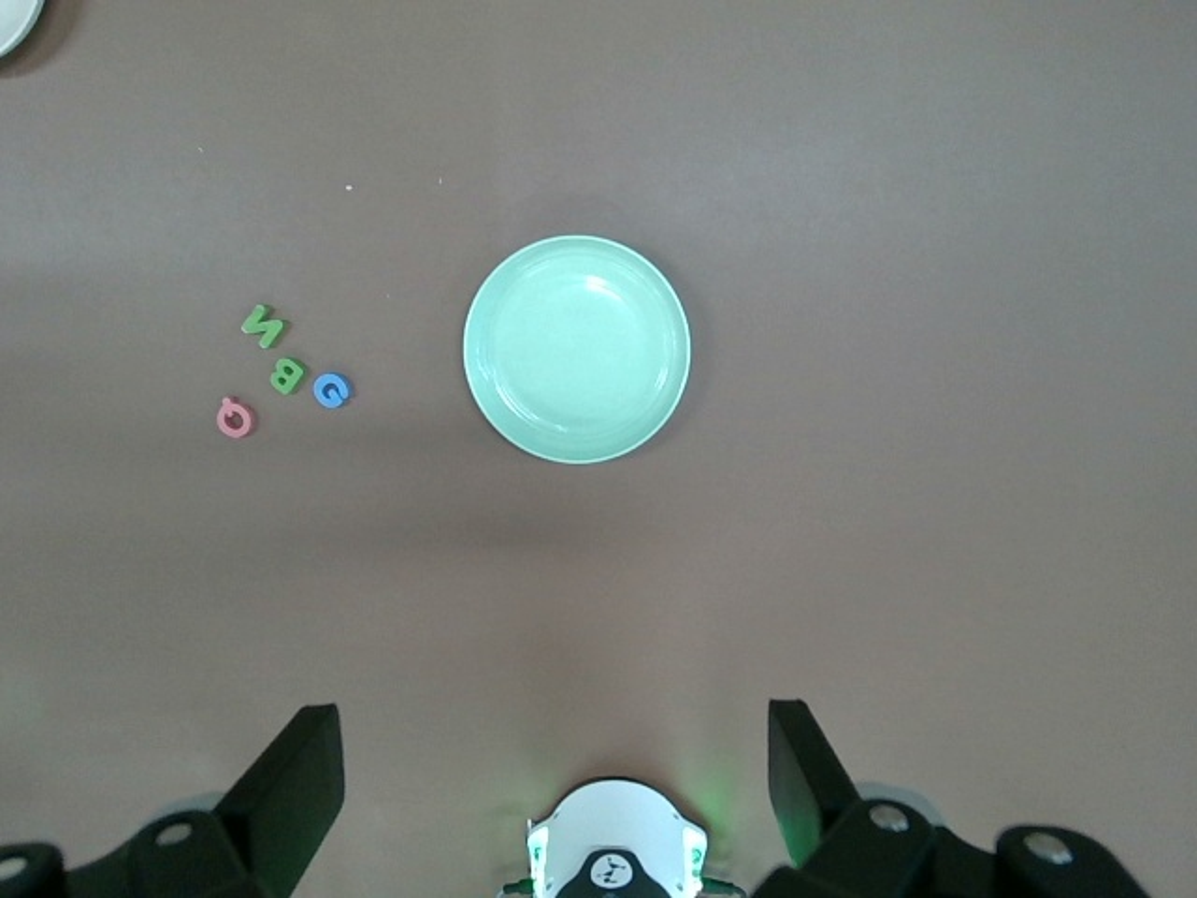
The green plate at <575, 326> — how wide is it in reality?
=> 19.7 centimetres
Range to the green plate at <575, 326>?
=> 64.7 centimetres
